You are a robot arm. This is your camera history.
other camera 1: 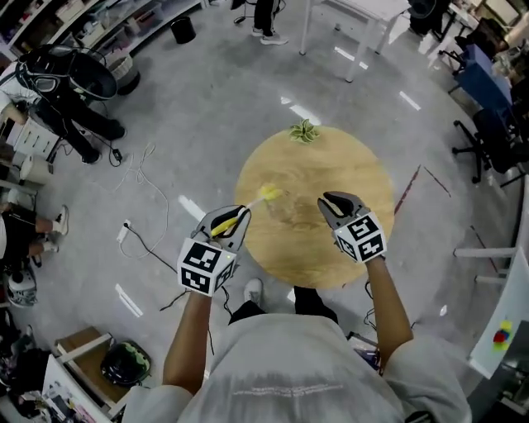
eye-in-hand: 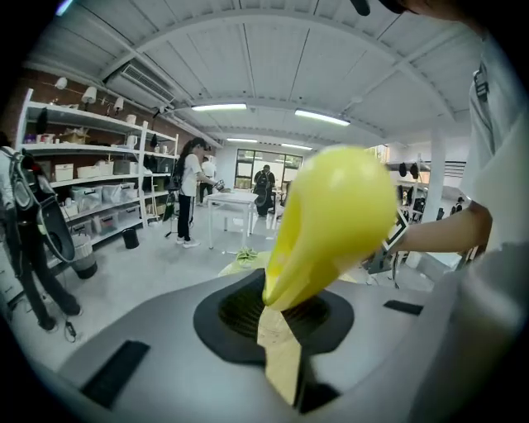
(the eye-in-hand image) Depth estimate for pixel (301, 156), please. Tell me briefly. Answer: Maybe 4.07 meters.
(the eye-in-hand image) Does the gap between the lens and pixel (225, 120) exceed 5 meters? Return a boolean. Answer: false
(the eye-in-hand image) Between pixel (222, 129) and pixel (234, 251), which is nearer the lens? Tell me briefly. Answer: Pixel (234, 251), I think.
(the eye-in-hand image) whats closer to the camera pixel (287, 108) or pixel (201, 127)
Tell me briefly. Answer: Pixel (287, 108) is the nearer one.
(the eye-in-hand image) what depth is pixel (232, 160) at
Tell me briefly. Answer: It's about 4.14 meters away.
